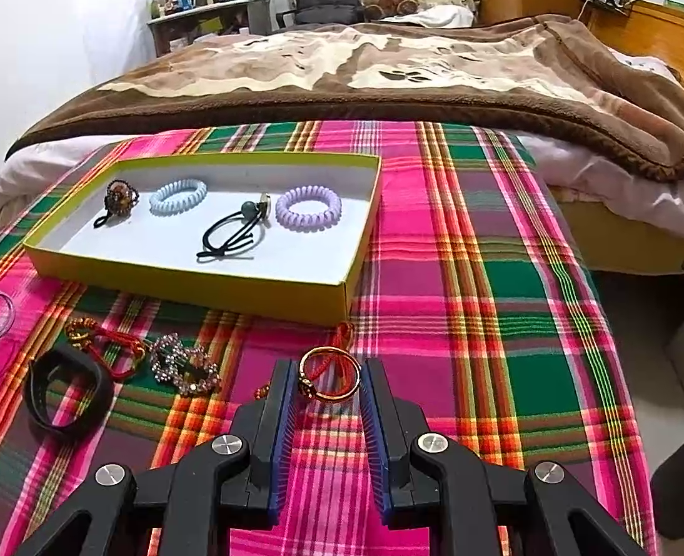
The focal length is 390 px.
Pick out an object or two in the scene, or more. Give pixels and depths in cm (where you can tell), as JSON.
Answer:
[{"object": "red cord", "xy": [331, 377]}, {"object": "plaid cloth", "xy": [484, 293], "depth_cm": 22.3}, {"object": "yellow-rimmed tray", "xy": [203, 286], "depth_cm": 20.9}, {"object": "brown blanket", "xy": [391, 74], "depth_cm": 87.3}]

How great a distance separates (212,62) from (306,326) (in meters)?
1.172

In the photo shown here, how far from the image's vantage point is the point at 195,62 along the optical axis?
40.71 inches

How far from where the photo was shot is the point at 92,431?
0.162 metres

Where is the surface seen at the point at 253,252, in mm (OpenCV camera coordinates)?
(-61, -18, 261)

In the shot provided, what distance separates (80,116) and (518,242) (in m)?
0.844

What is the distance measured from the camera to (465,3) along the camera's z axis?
1.954 metres

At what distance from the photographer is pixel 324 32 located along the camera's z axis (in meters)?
1.469

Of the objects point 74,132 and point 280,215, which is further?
point 74,132

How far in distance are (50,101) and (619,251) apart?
2137 millimetres

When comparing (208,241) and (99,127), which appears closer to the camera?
(208,241)

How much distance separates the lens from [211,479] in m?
0.063

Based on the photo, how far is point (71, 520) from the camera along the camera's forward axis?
45mm

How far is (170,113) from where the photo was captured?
58.7cm

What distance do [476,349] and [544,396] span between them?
0.152 feet

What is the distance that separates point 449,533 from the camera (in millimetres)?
52

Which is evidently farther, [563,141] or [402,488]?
[563,141]

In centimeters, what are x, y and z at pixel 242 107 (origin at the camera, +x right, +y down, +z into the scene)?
(-16.0, -27.6, 56.8)
